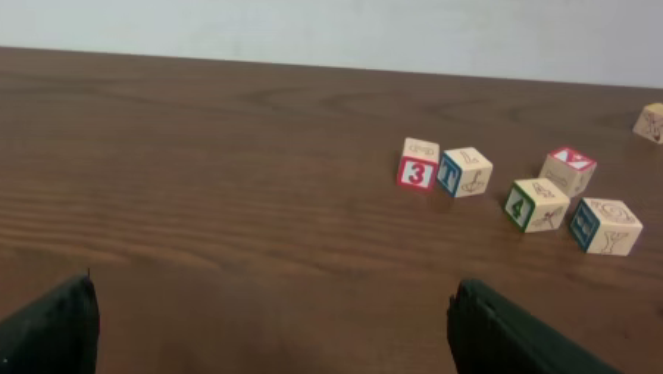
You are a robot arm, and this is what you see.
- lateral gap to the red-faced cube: Right 10 inches
